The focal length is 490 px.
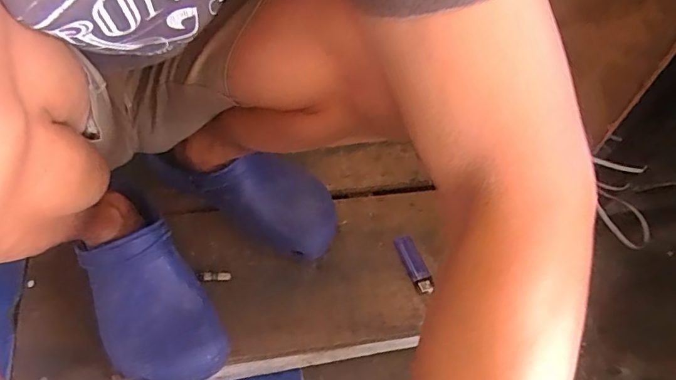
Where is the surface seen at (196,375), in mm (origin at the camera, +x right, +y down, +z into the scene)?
(-139, 183, 477)

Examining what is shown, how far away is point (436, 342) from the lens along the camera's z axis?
0.22 meters

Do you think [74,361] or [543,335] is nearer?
[543,335]

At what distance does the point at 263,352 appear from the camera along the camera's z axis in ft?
1.78

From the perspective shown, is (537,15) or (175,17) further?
(175,17)

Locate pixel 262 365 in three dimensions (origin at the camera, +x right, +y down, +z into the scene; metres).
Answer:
(-0.088, 0.205, 0.567)

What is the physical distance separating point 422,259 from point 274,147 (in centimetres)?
31.3

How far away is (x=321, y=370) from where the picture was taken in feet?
2.09

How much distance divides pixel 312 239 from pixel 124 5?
1.329ft

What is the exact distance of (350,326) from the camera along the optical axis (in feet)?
1.88

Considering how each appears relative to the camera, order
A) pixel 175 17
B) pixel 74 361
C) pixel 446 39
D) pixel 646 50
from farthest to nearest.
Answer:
pixel 74 361
pixel 646 50
pixel 175 17
pixel 446 39

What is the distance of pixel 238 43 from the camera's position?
30.9 centimetres

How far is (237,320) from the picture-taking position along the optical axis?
22.19 inches

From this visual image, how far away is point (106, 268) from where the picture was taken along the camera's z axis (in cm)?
50.4

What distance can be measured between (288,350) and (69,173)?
363 millimetres

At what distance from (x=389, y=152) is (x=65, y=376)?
0.51 metres

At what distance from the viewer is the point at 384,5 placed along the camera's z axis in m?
0.20

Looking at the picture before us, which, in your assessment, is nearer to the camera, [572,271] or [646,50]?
[572,271]

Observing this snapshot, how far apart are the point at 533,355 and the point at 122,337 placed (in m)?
0.43

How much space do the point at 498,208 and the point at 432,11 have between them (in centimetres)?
8.2

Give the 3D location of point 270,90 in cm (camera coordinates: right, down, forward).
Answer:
(-4.3, -6.4, 31.3)

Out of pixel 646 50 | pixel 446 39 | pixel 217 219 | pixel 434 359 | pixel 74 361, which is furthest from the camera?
pixel 217 219

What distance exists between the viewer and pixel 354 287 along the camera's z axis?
60.7cm
